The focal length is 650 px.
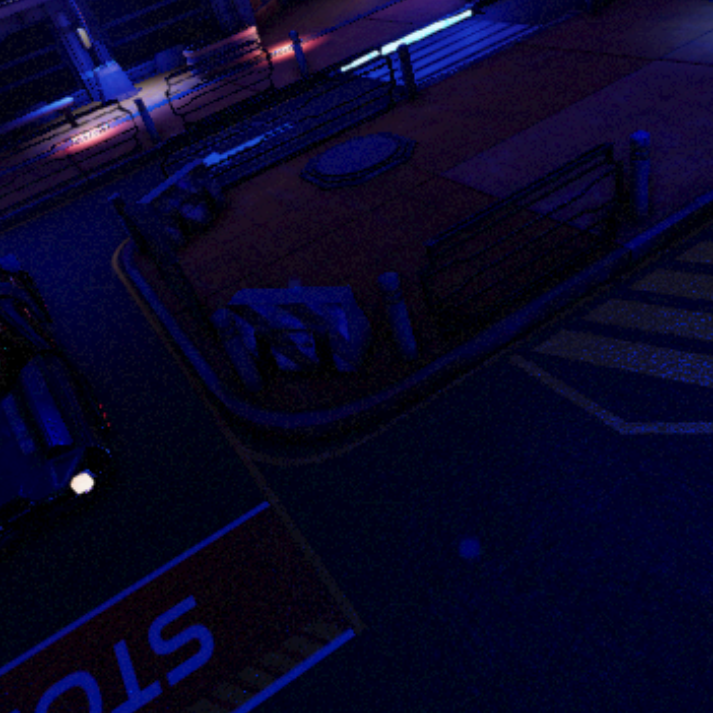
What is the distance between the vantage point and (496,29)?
17.1 metres

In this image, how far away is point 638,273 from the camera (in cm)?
774

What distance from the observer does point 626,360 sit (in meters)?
6.67

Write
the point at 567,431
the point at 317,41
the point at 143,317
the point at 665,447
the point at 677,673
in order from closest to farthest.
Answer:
the point at 677,673
the point at 665,447
the point at 567,431
the point at 143,317
the point at 317,41

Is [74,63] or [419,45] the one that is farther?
[74,63]

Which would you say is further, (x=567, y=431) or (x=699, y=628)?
(x=567, y=431)

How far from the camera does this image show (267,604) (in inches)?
218

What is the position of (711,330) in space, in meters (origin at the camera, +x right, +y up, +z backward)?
(3.68, 0.25, -6.68)

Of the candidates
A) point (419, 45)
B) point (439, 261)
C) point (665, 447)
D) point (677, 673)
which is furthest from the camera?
point (419, 45)

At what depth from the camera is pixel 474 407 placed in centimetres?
674

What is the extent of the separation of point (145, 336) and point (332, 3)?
1943 cm

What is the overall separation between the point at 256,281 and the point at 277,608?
5.41 metres

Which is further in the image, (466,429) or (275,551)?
(466,429)

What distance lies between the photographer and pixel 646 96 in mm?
11048

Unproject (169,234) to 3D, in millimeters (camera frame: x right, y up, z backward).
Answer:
(-3139, 2012, -11208)

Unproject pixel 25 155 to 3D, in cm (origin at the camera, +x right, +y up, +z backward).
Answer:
(-950, 571, -1936)

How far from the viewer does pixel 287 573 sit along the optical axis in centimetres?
574

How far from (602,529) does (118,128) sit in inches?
703

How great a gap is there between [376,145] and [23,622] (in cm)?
961

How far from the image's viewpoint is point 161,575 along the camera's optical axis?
6.12 metres

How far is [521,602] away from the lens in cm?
493

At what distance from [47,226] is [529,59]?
1099cm

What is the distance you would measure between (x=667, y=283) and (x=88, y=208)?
12368 millimetres
